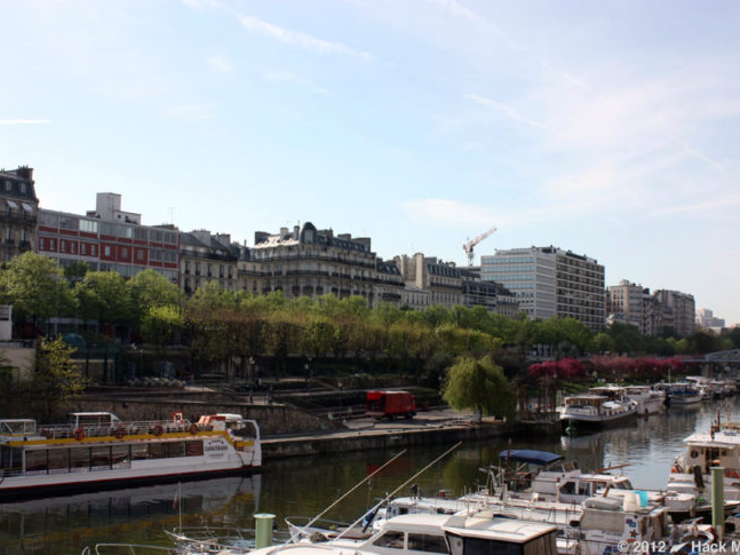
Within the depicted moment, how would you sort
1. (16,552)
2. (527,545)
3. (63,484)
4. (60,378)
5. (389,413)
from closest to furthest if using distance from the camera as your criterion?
(527,545), (16,552), (63,484), (60,378), (389,413)

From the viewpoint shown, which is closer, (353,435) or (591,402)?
(353,435)

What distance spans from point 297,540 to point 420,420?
41.7 metres

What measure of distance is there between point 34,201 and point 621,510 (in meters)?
65.9

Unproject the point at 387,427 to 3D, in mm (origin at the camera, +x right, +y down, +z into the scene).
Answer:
(1222, 10680, 59785)

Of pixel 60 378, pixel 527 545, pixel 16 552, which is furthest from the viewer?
pixel 60 378

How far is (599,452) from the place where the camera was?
56803 millimetres

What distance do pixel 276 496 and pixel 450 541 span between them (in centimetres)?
2115

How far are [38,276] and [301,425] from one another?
2643 centimetres

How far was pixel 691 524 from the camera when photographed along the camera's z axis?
2822 centimetres

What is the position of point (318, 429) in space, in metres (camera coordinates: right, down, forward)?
(-3.43, 10.15, 55.93)

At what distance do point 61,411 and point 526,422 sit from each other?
3462 centimetres

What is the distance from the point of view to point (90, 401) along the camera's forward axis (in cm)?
4735

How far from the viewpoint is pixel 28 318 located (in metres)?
71.5

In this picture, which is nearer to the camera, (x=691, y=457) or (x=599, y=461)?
(x=691, y=457)

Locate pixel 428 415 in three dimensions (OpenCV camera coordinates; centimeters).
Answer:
(492, 1169, 7083)

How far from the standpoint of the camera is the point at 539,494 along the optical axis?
107 feet

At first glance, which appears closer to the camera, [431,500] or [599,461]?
[431,500]

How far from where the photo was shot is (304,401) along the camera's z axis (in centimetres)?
6348

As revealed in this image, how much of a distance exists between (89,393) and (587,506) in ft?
117

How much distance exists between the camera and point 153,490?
39.9 metres

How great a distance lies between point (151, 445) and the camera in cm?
4181

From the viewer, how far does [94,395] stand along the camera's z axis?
1952 inches
